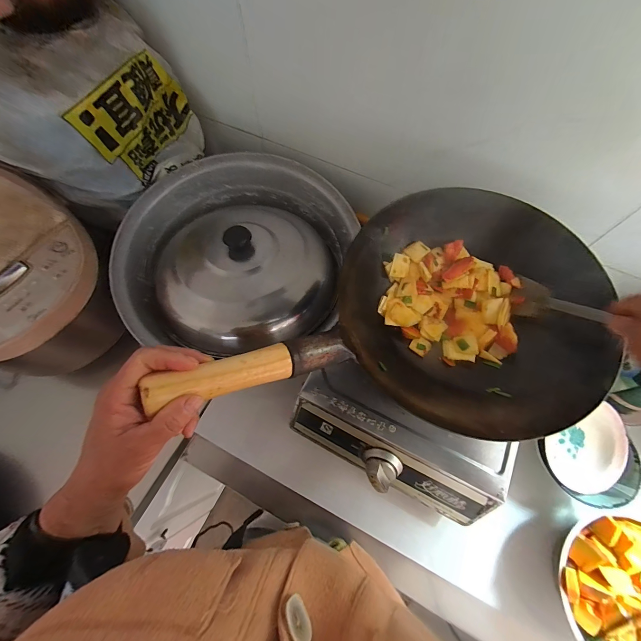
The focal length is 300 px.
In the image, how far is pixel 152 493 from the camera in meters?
0.476

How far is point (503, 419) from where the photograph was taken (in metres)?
0.313

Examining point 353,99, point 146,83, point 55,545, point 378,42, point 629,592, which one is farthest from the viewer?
point 353,99

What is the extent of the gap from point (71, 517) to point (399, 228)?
0.448 metres

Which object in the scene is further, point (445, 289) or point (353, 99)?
point (353, 99)

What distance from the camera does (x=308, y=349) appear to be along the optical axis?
28.9cm

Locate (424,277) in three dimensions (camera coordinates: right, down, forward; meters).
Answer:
(0.148, -0.061, 0.422)

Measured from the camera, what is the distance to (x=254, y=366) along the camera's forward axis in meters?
0.264

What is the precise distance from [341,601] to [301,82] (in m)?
0.696

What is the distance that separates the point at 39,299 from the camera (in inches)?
15.05

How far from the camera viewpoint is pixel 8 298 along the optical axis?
0.362m

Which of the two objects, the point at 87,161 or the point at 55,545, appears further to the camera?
the point at 87,161

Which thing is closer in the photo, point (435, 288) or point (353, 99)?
point (435, 288)

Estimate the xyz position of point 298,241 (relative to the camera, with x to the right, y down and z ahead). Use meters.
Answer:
(-0.035, -0.127, 0.474)

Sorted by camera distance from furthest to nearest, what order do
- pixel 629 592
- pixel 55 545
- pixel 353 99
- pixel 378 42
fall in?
1. pixel 353 99
2. pixel 378 42
3. pixel 629 592
4. pixel 55 545

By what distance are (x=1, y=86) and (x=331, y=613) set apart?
582 millimetres

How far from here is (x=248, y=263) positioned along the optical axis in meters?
0.452

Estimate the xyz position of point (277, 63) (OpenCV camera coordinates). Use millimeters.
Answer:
(-72, -427, 493)

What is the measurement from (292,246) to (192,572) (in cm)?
39.1

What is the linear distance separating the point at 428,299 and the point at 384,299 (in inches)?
2.42

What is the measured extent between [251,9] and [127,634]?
0.656 m

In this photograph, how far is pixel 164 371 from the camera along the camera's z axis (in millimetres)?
234

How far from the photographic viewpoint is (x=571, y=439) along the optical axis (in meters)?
0.435
